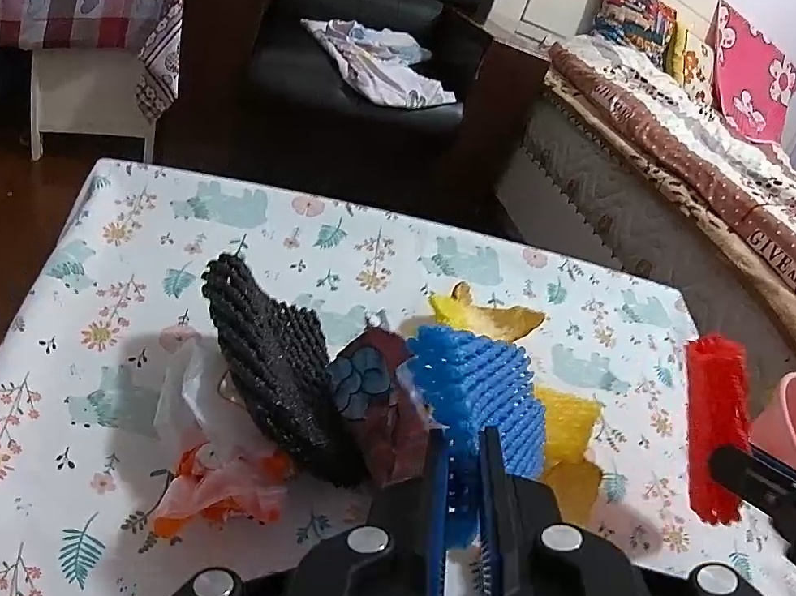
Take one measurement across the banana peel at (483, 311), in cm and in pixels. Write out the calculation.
Actual size: about 7.1 cm
Edge pixels: (430, 295), (535, 328)
Size in pixels = sqrt((535 - 430)^2 + (328 - 295)^2) = 110 px
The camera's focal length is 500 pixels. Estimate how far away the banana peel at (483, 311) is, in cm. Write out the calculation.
Depth = focal length * actual size / size in pixels = 500 * 7.1 / 110 = 32.3 cm
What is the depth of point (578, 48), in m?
1.361
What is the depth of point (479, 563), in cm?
20.7
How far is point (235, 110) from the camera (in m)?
1.004
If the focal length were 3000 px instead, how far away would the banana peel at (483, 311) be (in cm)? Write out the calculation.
Depth = focal length * actual size / size in pixels = 3000 * 7.1 / 110 = 193.6 cm
